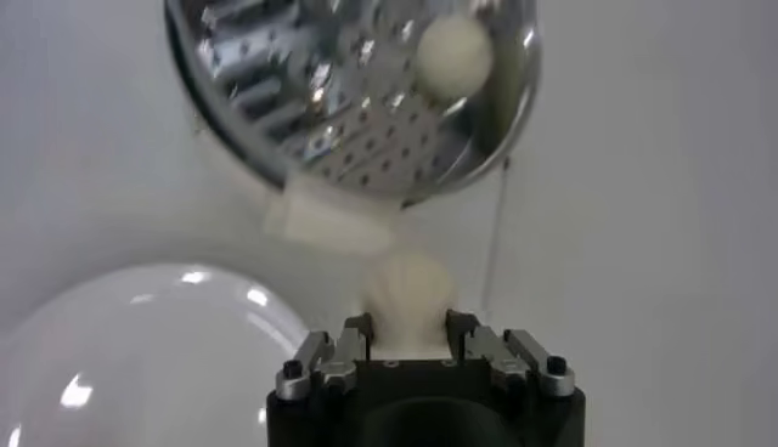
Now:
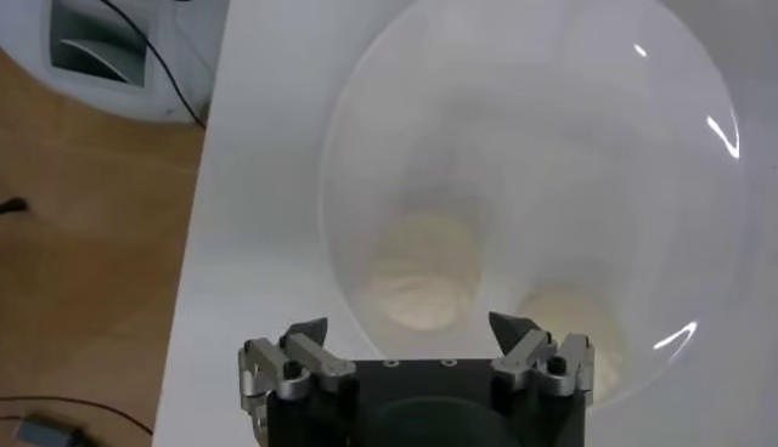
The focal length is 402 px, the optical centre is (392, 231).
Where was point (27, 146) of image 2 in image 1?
out of view
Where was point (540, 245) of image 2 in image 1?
out of view
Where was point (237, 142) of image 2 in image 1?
out of view
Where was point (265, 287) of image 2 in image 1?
out of view
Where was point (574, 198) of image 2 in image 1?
[206, 418]
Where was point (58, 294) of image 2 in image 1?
out of view
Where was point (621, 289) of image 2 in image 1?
out of view
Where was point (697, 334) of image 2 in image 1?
out of view
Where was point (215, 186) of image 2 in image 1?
out of view
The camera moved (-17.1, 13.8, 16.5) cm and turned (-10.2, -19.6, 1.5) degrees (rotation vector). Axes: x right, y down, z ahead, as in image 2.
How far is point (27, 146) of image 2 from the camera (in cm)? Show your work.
In image 1: out of view, so can't triangulate
Estimated depth ≈ 96.5 cm
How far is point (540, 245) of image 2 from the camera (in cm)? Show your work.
In image 1: out of view, so can't triangulate
Estimated depth ≈ 30.3 cm
